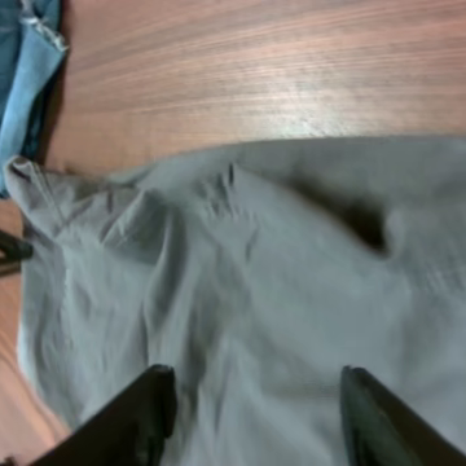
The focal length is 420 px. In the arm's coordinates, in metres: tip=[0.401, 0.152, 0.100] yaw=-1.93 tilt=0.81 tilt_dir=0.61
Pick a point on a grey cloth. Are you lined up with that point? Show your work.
Grey cloth: at (452, 263)
Spot straight below the gripper: (429, 313)
Gap right in the picture ≈ 0.011 m
Gap up in the picture ≈ 0.022 m
Picture right, in the arm's axes = (cos(yaw), sin(yaw)) = (cos(-1.93), sin(-1.93)) = (-0.352, -0.936)
Picture up, in the arm's axes = (-sin(yaw), cos(yaw)) = (0.936, -0.352)
Move = gap right × picture right + gap up × picture up = 0.011 × (-0.352, -0.936) + 0.022 × (0.936, -0.352) = (0.017, -0.018) m
Target = tip + move = (0.401, 0.152) + (0.017, -0.018) = (0.418, 0.134) m
Length of the move = √(0.017² + (-0.018)²) = 0.025 m
Lined up (within 0.02 m)? 0.025 ≥ 0.02, so no
